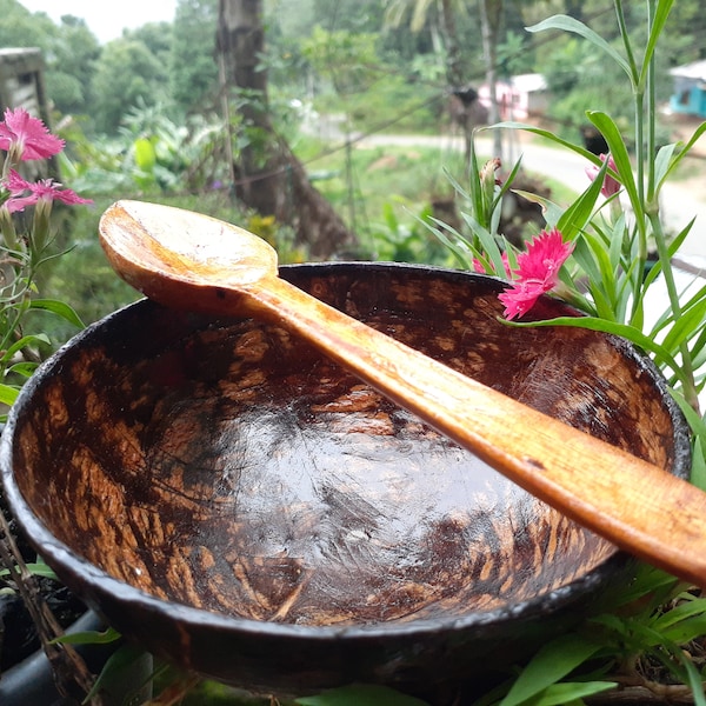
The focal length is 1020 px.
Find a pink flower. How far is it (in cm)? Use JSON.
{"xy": [535, 272], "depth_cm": 30.9}
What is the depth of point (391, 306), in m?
0.347
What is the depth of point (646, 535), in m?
0.262
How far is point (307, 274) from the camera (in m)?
0.342
